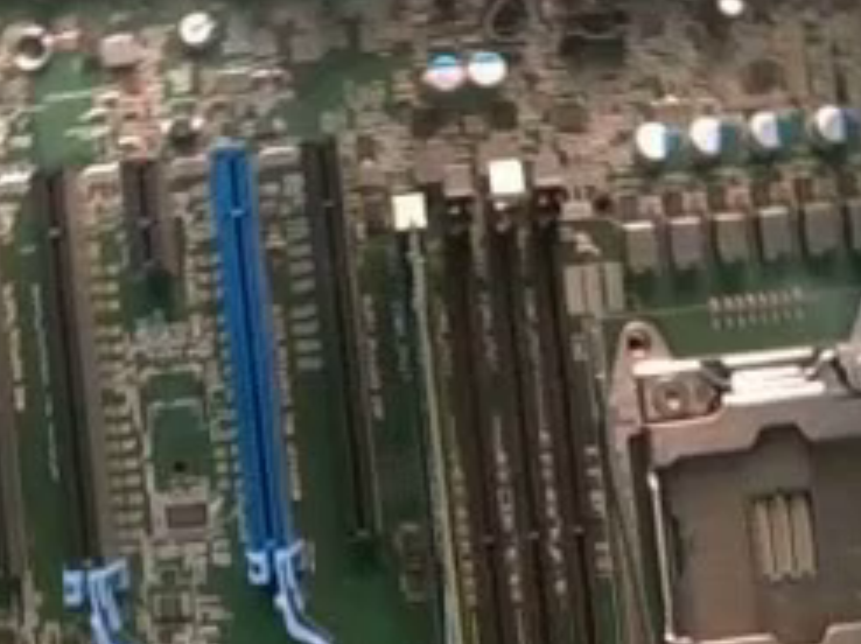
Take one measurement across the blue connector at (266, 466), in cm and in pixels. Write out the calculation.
Real span ≈ 10.9 cm
Edge pixels: (214, 153), (295, 639)
Apparent span = √((295 - 214)² + (639 - 153)²) = 493 px
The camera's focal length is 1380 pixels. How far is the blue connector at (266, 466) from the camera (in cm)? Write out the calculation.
Depth = focal length · real span / apparent span = 1380 · 10.9 / 493 = 30.5 cm
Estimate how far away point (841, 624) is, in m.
0.311
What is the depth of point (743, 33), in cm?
32.2
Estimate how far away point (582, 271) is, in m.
0.319
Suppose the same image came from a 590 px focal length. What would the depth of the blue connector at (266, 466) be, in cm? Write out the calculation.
Depth = focal length · real span / apparent span = 590 · 10.9 / 493 = 13.0 cm
